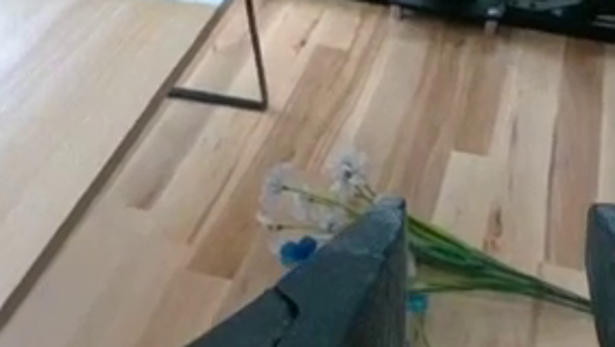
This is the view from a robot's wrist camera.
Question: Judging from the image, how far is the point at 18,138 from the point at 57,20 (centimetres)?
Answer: Straight line: 12.1 cm.

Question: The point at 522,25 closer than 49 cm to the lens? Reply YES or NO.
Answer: NO.

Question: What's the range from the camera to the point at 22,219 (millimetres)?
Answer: It's 411 mm away.

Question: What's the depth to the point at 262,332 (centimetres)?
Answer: 7.0 cm.

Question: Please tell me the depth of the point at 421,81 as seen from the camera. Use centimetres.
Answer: Its depth is about 68.7 cm.

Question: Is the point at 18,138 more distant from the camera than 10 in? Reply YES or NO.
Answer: YES.

